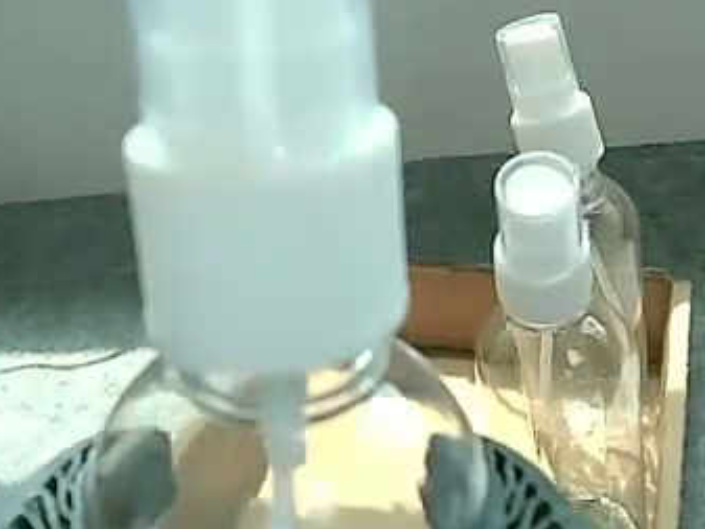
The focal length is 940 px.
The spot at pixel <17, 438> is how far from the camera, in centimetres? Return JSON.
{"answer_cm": 38.5}
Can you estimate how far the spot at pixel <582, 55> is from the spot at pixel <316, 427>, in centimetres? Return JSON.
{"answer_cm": 37.6}
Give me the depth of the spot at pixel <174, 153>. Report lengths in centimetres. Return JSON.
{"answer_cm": 7.6}
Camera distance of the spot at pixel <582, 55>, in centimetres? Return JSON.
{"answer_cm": 43.1}
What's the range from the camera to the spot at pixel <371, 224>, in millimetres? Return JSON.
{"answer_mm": 82}
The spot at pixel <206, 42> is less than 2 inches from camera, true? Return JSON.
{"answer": false}
